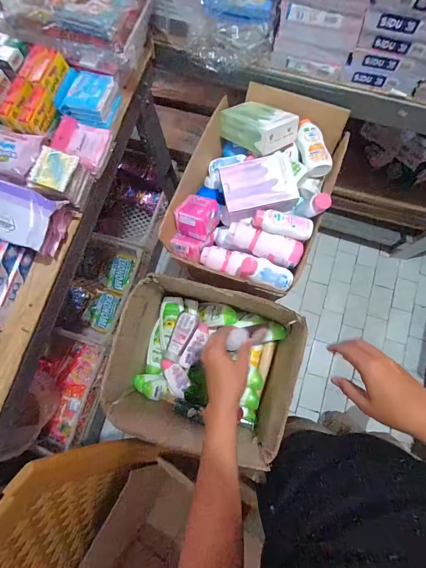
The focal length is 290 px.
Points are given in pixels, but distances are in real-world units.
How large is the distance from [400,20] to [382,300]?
3.497 feet

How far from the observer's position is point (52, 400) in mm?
1065

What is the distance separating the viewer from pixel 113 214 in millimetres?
1292

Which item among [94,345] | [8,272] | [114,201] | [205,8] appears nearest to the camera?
[8,272]

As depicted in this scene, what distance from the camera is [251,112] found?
0.664 meters

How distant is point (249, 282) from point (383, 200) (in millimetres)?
894

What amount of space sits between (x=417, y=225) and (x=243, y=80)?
2.947 ft

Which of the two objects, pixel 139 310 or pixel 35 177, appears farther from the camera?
pixel 139 310

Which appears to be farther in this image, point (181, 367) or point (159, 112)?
point (159, 112)

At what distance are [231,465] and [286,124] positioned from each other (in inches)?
26.14

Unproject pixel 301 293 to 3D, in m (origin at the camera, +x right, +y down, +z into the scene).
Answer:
(0.411, 0.045, 1.352)

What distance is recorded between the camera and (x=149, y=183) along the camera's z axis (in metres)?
1.283

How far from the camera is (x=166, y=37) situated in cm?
68.3

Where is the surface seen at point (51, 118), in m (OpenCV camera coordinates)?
(-0.331, -0.340, 0.598)

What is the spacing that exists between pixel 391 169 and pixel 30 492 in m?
1.351

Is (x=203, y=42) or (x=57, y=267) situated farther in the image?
(x=203, y=42)

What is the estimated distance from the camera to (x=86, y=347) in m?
1.142

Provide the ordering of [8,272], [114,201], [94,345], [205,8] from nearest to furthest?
1. [8,272]
2. [205,8]
3. [94,345]
4. [114,201]

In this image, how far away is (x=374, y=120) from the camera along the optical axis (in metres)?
0.984

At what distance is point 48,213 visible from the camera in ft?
1.694

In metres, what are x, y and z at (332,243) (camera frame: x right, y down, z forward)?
(0.567, -0.192, 1.383)

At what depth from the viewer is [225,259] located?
25.28 inches

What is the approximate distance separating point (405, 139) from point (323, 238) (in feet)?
1.655
